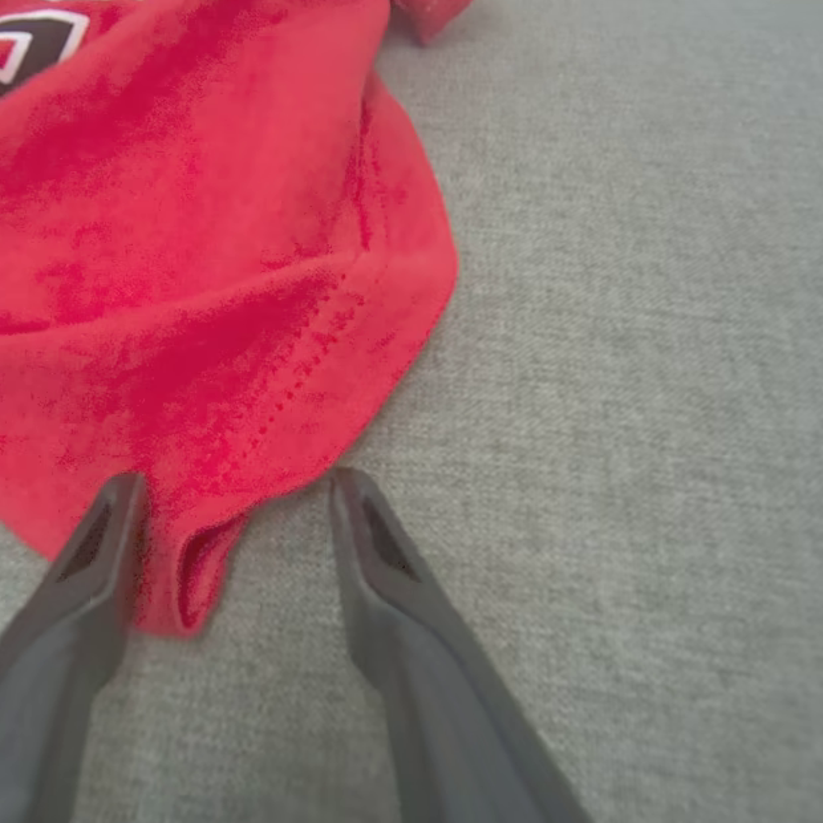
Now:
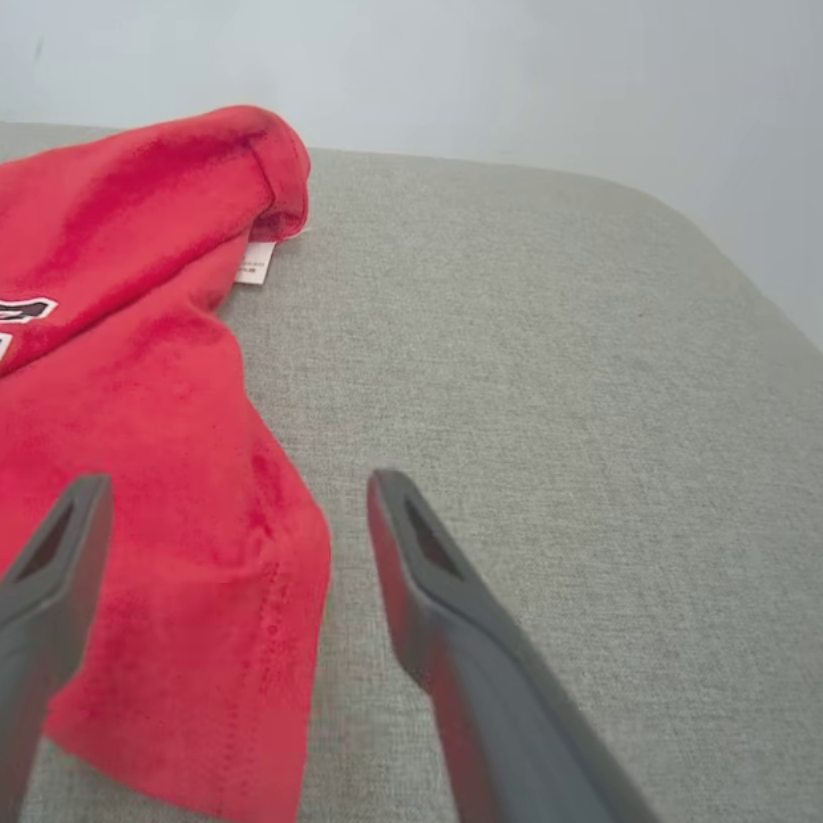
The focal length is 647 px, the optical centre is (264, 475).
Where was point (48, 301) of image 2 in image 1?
moved
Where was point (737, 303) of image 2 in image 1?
out of view
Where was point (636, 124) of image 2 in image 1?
out of view
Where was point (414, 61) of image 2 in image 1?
out of view
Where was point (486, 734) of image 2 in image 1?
on the gripper
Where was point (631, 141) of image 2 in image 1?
out of view
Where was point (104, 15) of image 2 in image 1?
out of view
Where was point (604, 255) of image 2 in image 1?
out of view
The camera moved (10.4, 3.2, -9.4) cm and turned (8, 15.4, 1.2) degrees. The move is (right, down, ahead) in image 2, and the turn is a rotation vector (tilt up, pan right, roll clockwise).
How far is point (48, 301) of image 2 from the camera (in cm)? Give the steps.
In image 1: it moved, so can't triangulate
Estimated depth: about 22.0 cm
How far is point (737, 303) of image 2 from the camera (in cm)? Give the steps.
In image 1: out of view, so can't triangulate
Estimated depth: about 33.0 cm
